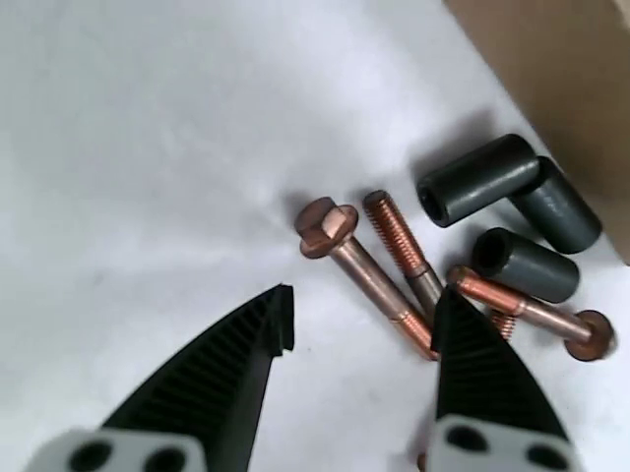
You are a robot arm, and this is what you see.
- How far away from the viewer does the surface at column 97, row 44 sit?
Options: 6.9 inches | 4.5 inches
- 4.5 inches
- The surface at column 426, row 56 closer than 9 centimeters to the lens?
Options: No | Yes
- No
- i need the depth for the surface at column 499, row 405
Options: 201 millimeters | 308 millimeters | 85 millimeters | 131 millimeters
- 85 millimeters
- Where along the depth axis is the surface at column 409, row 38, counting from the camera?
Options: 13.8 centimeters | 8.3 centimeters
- 13.8 centimeters
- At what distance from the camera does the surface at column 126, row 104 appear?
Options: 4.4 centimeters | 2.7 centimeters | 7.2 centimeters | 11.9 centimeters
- 11.9 centimeters
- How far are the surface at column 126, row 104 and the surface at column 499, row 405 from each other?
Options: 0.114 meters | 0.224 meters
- 0.114 meters
